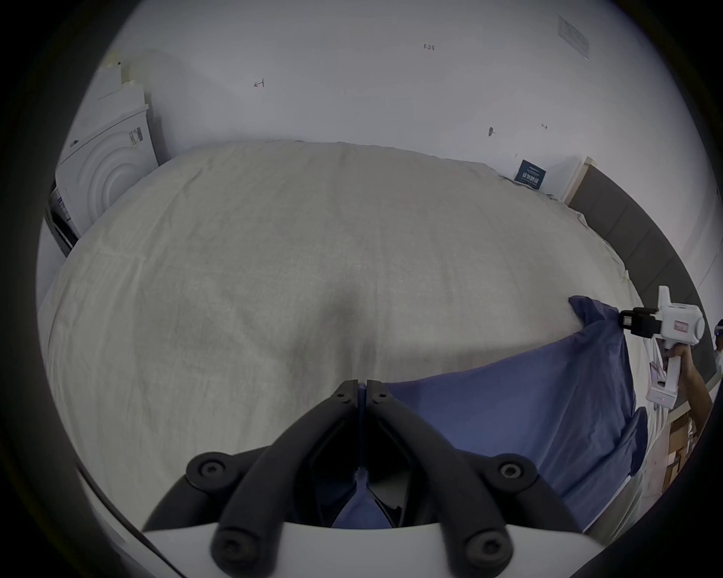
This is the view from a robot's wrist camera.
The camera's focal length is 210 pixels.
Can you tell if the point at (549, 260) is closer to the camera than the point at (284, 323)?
No.
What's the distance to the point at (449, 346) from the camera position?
Around 214 millimeters.
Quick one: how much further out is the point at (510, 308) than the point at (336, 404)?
Around 172 millimeters.
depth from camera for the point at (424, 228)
Around 337 millimeters.
